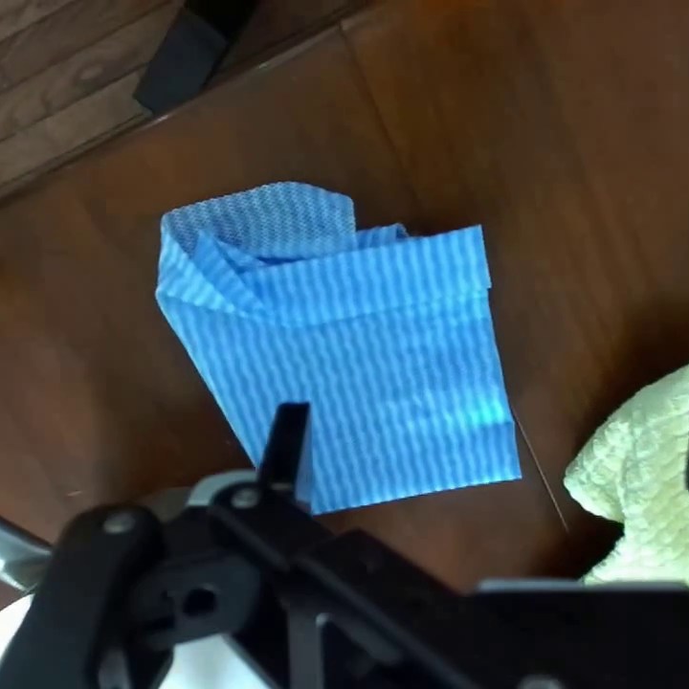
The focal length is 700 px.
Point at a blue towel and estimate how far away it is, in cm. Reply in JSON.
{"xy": [325, 314], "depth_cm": 32.4}
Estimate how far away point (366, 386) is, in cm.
34.1
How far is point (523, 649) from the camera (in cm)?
7.5
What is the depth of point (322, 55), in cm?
30.3
